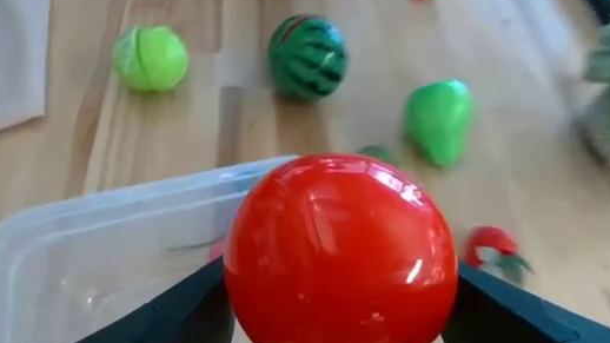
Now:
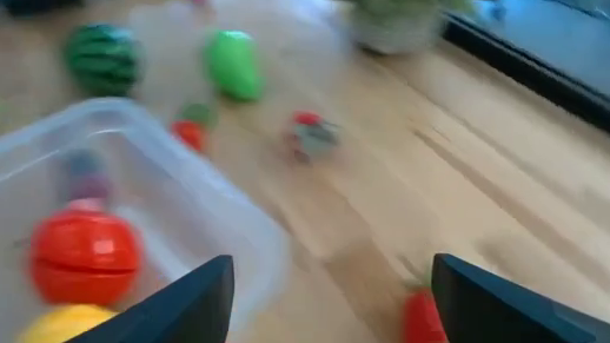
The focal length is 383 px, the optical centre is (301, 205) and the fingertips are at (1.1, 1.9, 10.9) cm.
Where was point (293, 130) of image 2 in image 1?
[478, 253]
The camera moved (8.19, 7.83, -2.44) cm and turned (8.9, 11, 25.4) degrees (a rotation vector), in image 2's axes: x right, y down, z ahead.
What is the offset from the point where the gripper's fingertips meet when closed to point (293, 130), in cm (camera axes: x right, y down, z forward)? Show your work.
Match in image 1: (478, 253)
Lens distortion: small
With the camera's turn undone = (478, 253) rotated by (-8.9, -11, -25.4) degrees = (415, 246)
Shift in x = 415 - 293 = 122 px
Pixels from centre = 415 - 301 = 114 px
Depth = (focal length * move right - pixels from centre * move ahead) / shift = (383 * 8.19 - 114 * (-2.44)) / 122 = (3136.77 - (-278.16)) / 122 = 3414.93 / 122 = 28.0 cm
Right of the camera = (x - centre x) * depth / focal length = (293 - 301) * 28.0 / 383 = -0.6 cm
Down from the camera = (y - centre y) * depth / focal length = (130 - 205) * 28.0 / 383 = -5.5 cm
From the fingertips = (right, down, depth) - fingertips = (-0.6, -5.5, 28.0) - (1.1, 1.9, 10.9) = (-1.7, -7.4, 17.1) cm
Would the fingertips close on that exact spot? no
